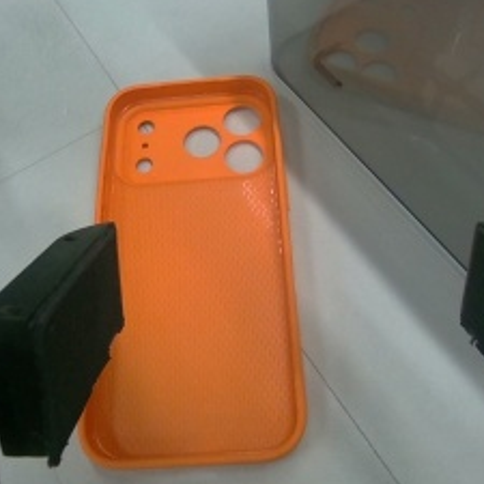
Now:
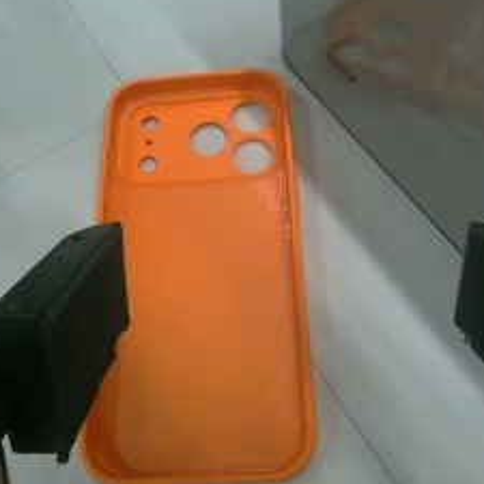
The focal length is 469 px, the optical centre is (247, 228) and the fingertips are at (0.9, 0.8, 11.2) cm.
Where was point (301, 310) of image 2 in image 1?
[291, 302]
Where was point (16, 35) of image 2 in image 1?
[18, 46]
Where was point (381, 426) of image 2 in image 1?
[369, 409]
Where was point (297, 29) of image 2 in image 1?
[286, 38]
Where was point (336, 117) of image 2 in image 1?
[323, 120]
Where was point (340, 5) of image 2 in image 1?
[326, 17]
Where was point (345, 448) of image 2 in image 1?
[334, 428]
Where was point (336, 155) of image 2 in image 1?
[324, 156]
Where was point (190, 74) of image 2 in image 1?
[184, 80]
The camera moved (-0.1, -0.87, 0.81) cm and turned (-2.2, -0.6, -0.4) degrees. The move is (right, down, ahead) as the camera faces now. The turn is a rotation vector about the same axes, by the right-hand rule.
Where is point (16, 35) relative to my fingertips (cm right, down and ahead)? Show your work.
In image 1: (18, 46)
Lens distortion: small
Without the rotation = (18, 46) rotated by (2.2, 0.6, 0.4) degrees = (22, 24)
Disparity in y = 24 - 35 = -11 px
Pixels from centre = 24 - 228 = -204 px
Depth = (focal length × move down - pixels from centre × move ahead) / disparity = (469 × (-0.87) - (-204) × 0.81) / (-11) = (-408.03 - (-165.24)) / (-11) = -242.79 / (-11) = 22.1 cm
Right of the camera ≈ -11.0 cm
Down from the camera ≈ -9.2 cm
From the fingertips = (right, down, depth) - fingertips = (-11.0, -9.2, 22.1) - (0.9, 0.8, 11.2) = (-11.9, -10.0, 10.9) cm
Is that point where the fingertips would close? no
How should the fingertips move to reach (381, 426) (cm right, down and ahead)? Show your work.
In image 1: (369, 409)
Lens distortion: small
Without the rotation = (369, 409) rotated by (2.2, 0.6, 0.4) degrees = (371, 390)
Disparity in y = 390 - 426 = -36 px
Pixels from centre = 390 - 228 = 162 px
Depth = (focal length × move down - pixels from centre × move ahead) / disparity = (469 × (-0.87) - 162 × 0.81) / (-36) = (-408.03 - 131.22) / (-36) = -539.25 / (-36) = 15.0 cm
Right of the camera = (x - centre x) × depth / focal length = (381 - 247) × 15.0 / 469 = 4.3 cm
Down from the camera = (y - centre y) × depth / focal length = (426 - 228) × 15.0 / 469 = 6.3 cm
From the fingertips = (right, down, depth) - fingertips = (4.3, 6.3, 15.0) - (0.9, 0.8, 11.2) = (3.4, 5.5, 3.8) cm
Is that point where the fingertips would close? no
